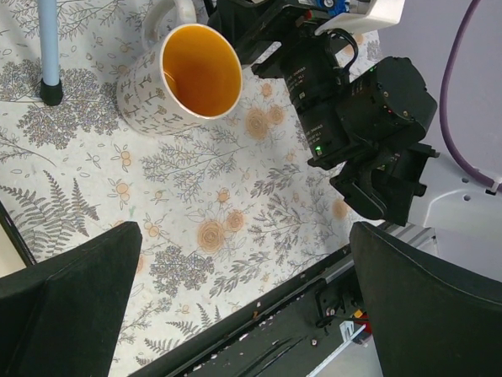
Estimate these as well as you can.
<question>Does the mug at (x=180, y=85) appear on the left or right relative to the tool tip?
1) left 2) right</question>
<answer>1</answer>
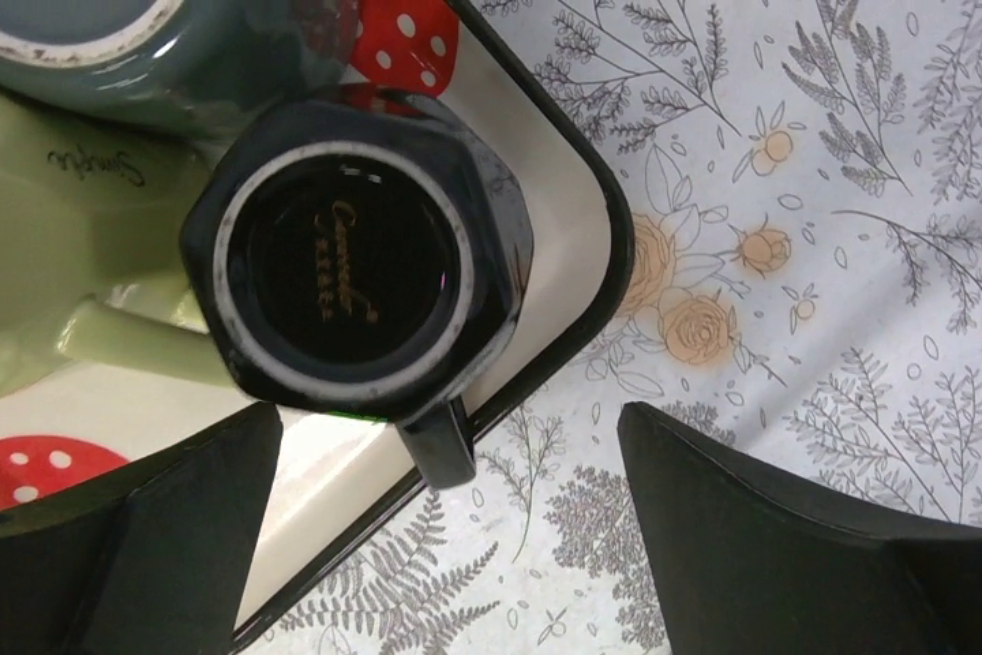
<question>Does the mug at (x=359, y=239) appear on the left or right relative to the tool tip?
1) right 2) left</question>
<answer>2</answer>
